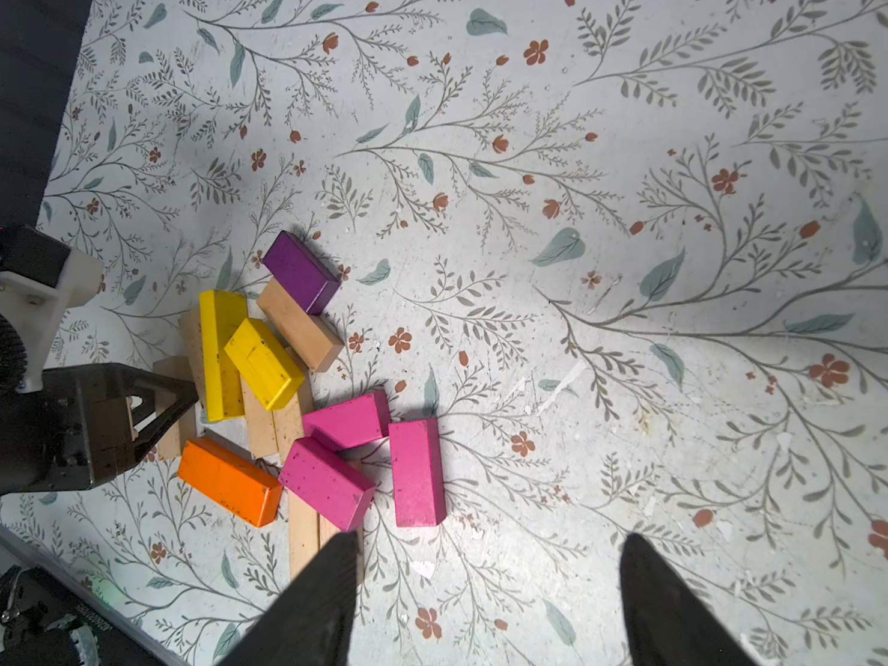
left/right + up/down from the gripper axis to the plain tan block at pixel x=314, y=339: left 12.7 cm, then down 4.8 cm
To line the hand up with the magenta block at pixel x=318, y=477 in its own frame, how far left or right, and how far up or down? left 11.1 cm, then down 10.7 cm
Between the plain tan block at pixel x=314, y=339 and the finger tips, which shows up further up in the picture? the plain tan block at pixel x=314, y=339
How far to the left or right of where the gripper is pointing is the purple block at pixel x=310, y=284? left 13.1 cm
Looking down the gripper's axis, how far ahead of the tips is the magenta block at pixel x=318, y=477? 12.7 cm
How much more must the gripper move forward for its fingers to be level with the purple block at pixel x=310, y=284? 20.9 cm
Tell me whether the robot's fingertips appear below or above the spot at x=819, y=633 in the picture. above
